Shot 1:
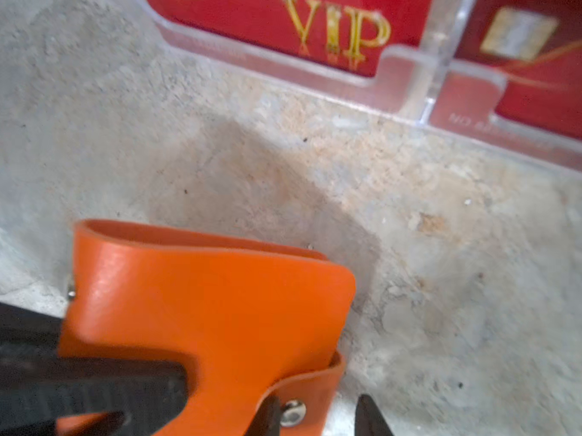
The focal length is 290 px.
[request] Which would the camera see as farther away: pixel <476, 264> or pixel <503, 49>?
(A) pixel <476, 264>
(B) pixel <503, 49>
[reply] (A) pixel <476, 264>
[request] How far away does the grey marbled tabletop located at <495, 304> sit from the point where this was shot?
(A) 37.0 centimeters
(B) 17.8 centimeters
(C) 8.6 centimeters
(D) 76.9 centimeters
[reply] (C) 8.6 centimeters
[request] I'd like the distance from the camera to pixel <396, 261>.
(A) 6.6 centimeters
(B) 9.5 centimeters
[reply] (B) 9.5 centimeters
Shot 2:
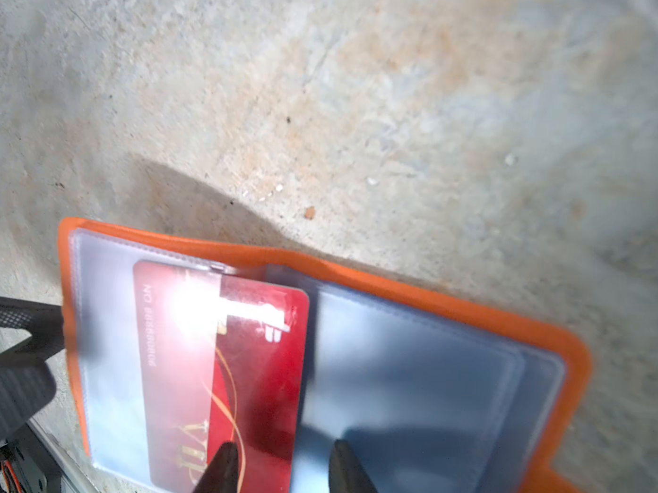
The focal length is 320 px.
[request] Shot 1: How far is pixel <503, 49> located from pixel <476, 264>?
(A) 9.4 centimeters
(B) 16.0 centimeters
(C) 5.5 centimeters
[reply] (C) 5.5 centimeters
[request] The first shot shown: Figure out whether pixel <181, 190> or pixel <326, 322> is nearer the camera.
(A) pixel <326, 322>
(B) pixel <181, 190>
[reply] (A) pixel <326, 322>
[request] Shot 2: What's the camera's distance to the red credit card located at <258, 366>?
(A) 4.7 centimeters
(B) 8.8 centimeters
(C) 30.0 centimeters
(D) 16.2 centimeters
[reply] (B) 8.8 centimeters
